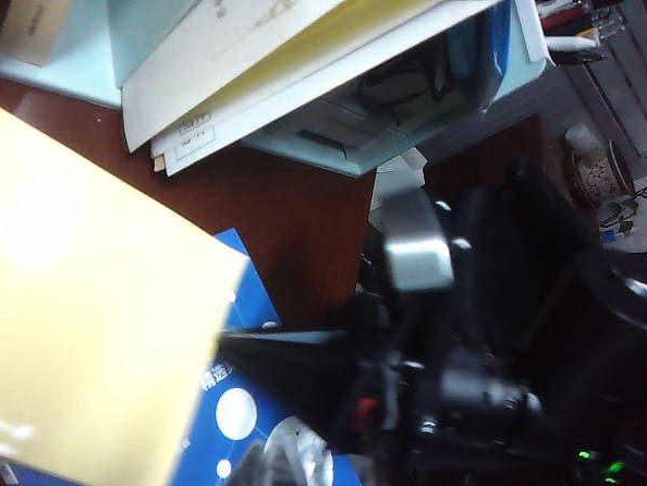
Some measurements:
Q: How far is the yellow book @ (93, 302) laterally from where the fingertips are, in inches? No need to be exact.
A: left by 4
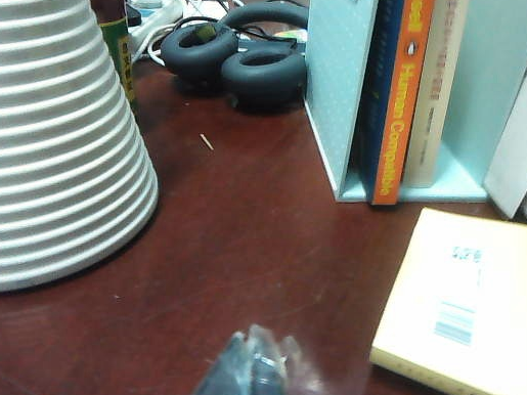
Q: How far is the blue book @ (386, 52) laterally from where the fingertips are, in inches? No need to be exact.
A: right by 3
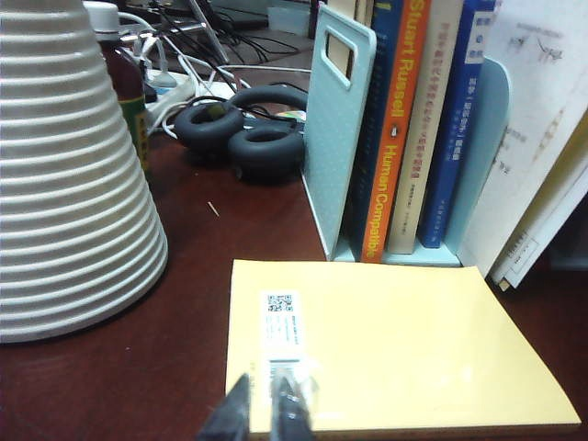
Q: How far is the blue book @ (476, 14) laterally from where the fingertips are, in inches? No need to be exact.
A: right by 5
